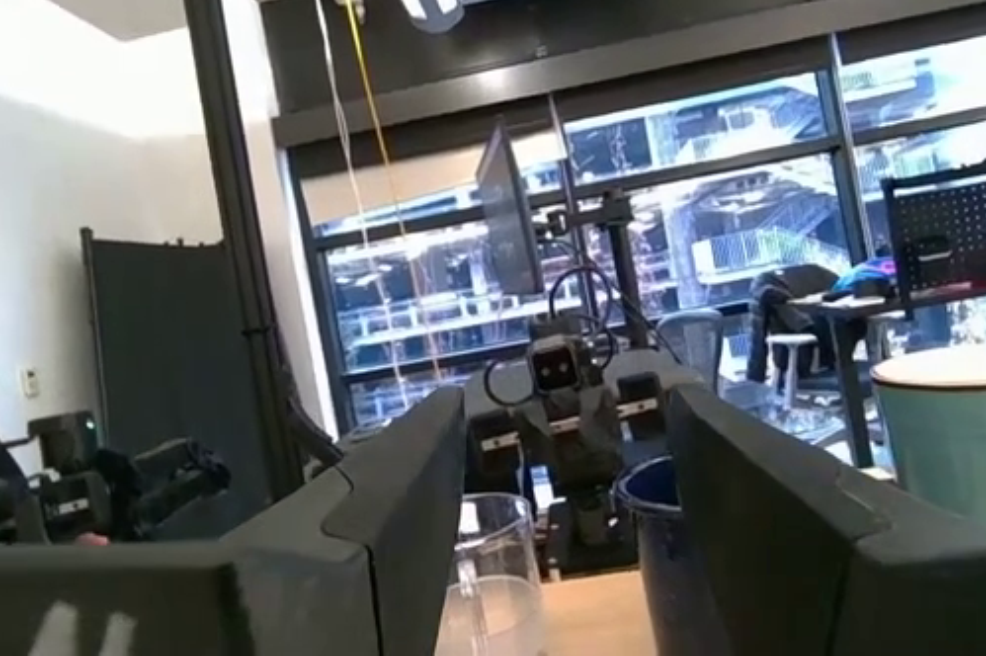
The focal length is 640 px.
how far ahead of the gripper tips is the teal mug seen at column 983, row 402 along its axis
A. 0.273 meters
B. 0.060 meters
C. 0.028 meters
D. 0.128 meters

D

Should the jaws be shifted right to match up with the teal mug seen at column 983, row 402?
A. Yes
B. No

A

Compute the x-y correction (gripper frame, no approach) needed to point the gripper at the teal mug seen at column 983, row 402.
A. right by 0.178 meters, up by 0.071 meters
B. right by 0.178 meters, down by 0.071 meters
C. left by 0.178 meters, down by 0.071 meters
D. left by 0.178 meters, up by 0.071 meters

B

